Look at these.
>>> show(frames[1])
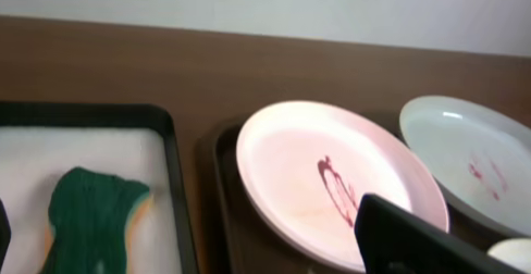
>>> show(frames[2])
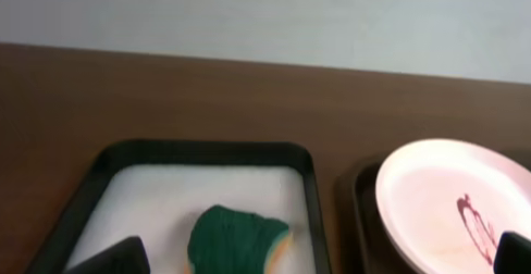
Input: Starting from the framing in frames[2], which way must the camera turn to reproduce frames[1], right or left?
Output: right
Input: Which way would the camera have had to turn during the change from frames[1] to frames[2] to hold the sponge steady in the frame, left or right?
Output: right
